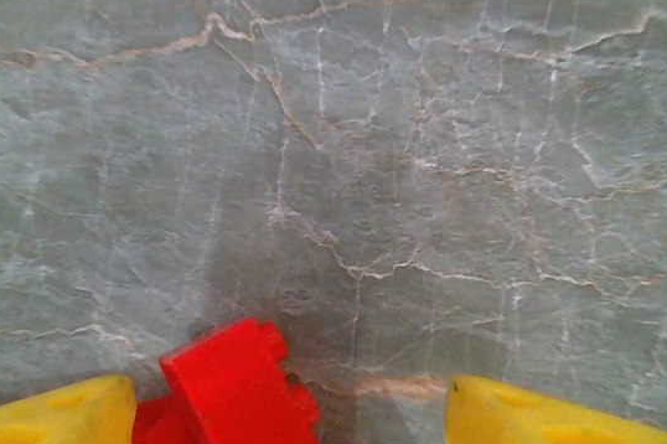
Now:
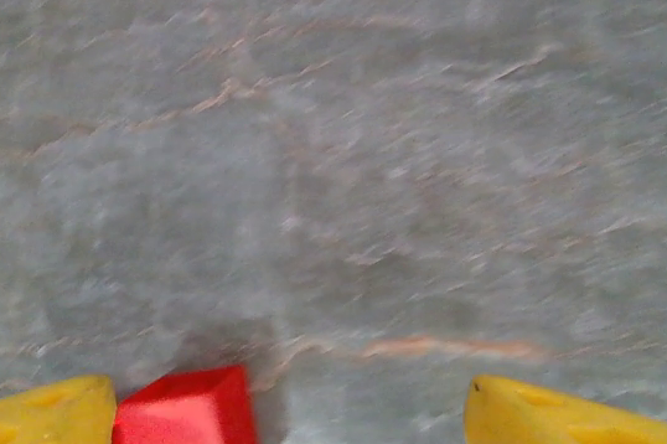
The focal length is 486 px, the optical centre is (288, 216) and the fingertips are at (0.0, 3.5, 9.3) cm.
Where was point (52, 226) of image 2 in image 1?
out of view
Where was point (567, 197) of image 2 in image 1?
[644, 223]
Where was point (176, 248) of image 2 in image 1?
[127, 231]
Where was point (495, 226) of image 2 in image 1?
[546, 248]
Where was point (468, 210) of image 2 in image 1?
[512, 223]
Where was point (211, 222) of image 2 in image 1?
[175, 201]
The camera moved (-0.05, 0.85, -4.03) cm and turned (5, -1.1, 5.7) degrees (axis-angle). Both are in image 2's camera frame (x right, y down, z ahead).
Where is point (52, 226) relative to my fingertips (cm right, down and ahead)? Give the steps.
In image 1: out of view, so can't triangulate
Estimated depth: about 18.6 cm
Right of the camera = (x - centre x) * depth / focal length = (52 - 288) * 18.6 / 486 = -9.0 cm
Down from the camera = (y - centre y) * depth / focal length = (226 - 216) * 18.6 / 486 = 0.4 cm
From the fingertips = (right, down, depth) - fingertips = (-9.0, 0.4, 18.6) - (0.0, 3.5, 9.3) = (-9.0, -3.1, 9.3) cm
Would closing now pinch that exact spot? no
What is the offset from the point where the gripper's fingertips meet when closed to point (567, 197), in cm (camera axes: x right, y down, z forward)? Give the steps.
In image 1: (644, 223)
Lens distortion: small
Corrected for the turn = (644, 223) rotated by (-5, 1.1, -5.7) degrees = (660, 229)
Parallax in x = 660 - 567 = 93 px
Pixels from centre = 660 - 288 = 372 px
Depth = (focal length * move right - pixels from centre * move ahead) / parallax = (486 * (-0.05) - 372 * (-4.03)) / 93 = (-24.3 - (-1499.16)) / 93 = 1474.86 / 93 = 15.9 cm
Right of the camera = (x - centre x) * depth / focal length = (567 - 288) * 15.9 / 486 = 9.1 cm
Down from the camera = (y - centre y) * depth / focal length = (197 - 216) * 15.9 / 486 = -0.6 cm
From the fingertips = (right, down, depth) - fingertips = (9.1, -0.6, 15.9) - (0.0, 3.5, 9.3) = (9.1, -4.1, 6.6) cm
Would closing now pinch that exact spot? no
